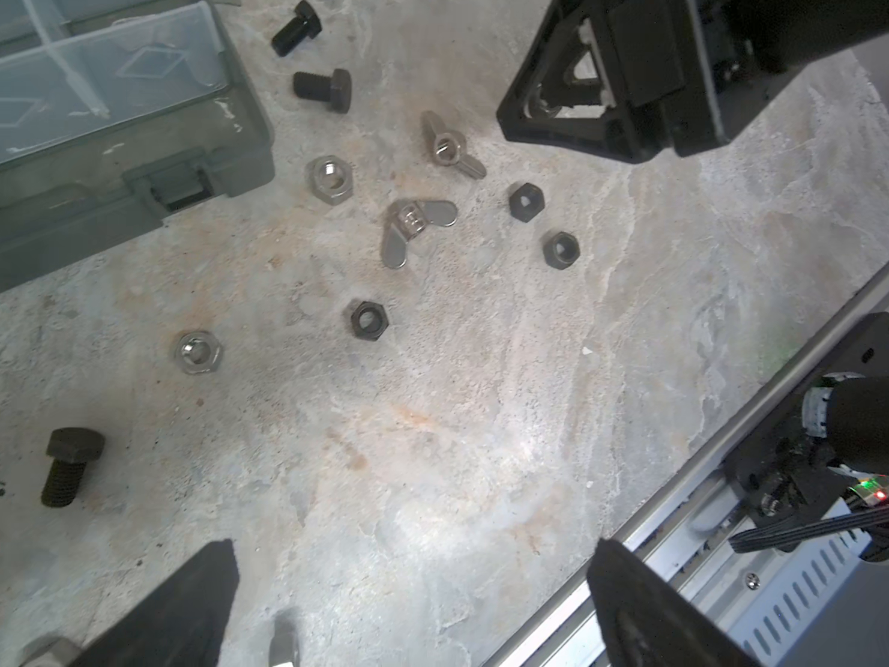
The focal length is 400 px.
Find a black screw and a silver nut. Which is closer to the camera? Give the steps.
Black screw: at (75, 448), depth ≈ 19.7 cm
Silver nut: at (199, 347), depth ≈ 23.2 cm
Compare the depths: 19.7 < 23.2
Closer to the camera: black screw
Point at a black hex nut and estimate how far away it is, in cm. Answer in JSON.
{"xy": [527, 200], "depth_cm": 28.2}
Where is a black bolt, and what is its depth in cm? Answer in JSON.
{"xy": [303, 27], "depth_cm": 25.7}
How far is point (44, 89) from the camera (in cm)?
19.6
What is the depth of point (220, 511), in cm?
22.5
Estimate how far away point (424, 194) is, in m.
0.271
